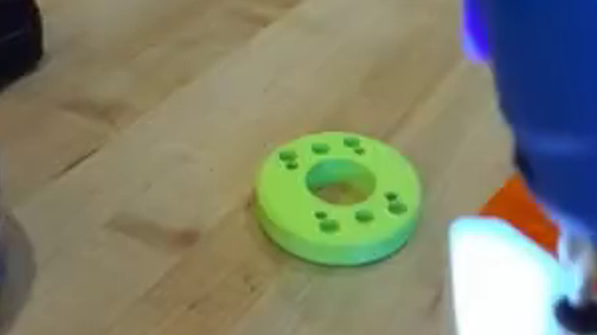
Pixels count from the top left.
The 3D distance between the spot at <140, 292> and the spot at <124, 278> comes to 1.2 cm.
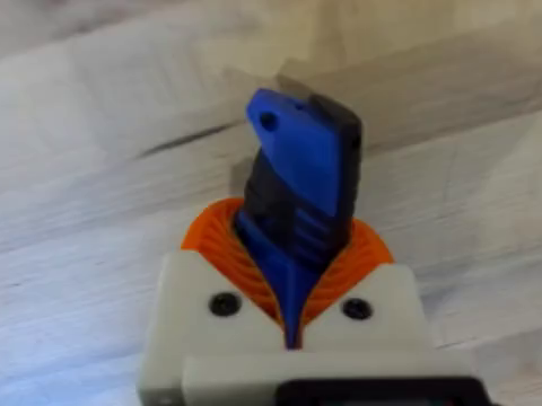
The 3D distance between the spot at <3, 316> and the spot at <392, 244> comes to 24.0 cm.
